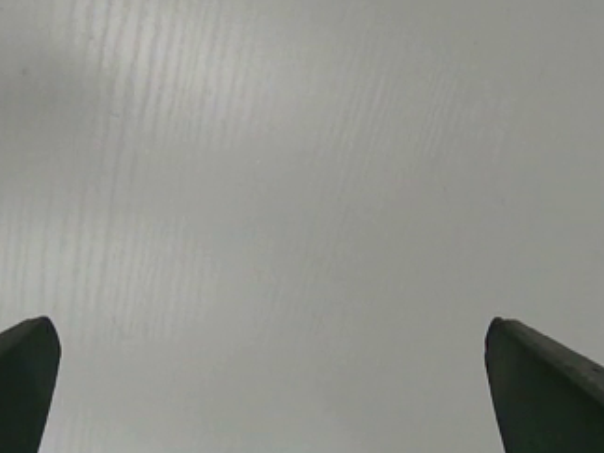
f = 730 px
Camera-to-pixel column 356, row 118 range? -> Around 12.1 inches
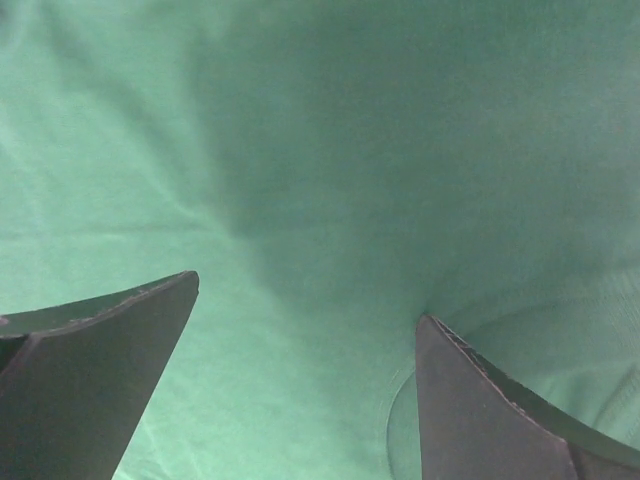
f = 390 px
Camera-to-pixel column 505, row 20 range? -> Around 4.7 inches
